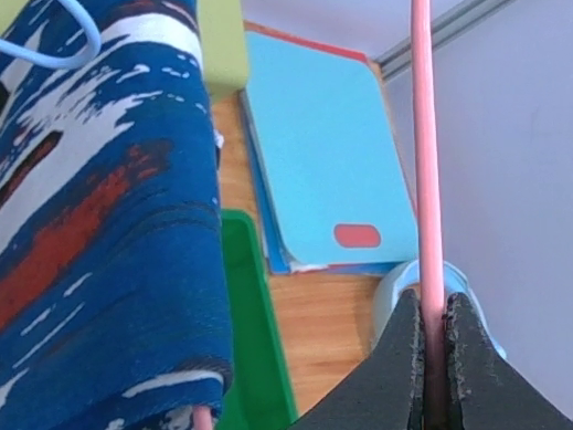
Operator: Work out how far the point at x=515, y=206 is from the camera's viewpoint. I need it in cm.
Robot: about 97.6 cm
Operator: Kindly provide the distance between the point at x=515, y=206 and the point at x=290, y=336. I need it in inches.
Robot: about 15.0 in
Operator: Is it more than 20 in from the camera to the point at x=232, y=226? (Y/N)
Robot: Y
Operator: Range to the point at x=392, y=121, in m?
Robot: about 1.095 m
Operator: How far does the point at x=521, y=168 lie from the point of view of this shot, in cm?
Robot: about 96.9 cm
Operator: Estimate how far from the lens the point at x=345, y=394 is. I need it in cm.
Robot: about 9.3 cm
